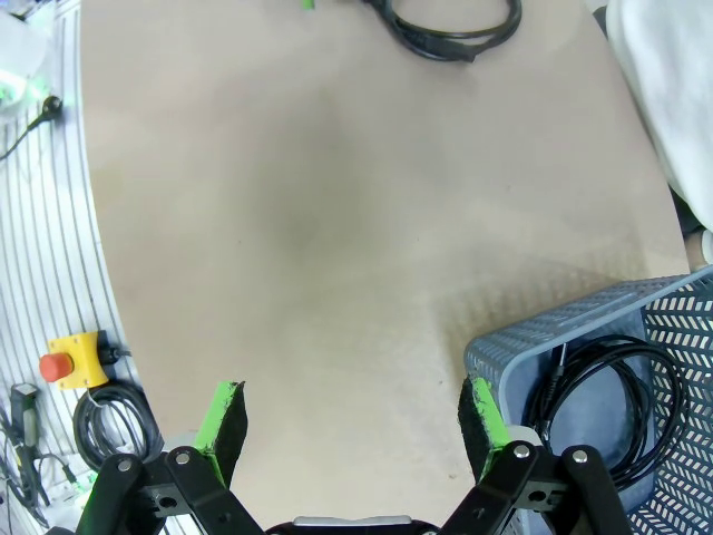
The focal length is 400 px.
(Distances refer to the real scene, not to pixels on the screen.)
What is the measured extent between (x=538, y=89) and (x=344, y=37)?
202 mm

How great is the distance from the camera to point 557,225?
1.148ft

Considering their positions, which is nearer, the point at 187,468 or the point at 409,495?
the point at 187,468

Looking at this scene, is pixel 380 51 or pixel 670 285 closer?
pixel 670 285

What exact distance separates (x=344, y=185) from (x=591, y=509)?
1.049ft

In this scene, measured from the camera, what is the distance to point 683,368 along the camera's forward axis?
0.289 metres

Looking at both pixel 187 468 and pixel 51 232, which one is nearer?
pixel 187 468

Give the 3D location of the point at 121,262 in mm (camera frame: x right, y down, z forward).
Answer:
(-232, -14, 353)

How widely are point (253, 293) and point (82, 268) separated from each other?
346 mm

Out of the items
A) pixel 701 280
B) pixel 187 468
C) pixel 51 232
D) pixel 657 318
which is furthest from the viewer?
pixel 51 232

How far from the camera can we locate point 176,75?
0.351m

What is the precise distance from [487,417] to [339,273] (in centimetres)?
25.5

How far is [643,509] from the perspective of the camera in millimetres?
332

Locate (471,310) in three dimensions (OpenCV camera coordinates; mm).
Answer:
(103, 30, 350)

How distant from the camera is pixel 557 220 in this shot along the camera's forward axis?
350 mm

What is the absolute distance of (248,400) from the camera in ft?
1.156

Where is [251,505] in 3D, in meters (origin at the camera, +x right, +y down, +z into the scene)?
(-0.107, 0.232, 0.354)

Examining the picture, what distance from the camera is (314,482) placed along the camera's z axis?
352 millimetres

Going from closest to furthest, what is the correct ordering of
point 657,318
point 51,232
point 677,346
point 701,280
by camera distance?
point 701,280, point 677,346, point 657,318, point 51,232

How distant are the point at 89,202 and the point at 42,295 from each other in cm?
17.1

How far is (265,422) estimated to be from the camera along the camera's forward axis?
0.352 m

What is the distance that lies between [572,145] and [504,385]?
26.7 cm

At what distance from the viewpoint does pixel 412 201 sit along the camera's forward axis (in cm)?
35.1
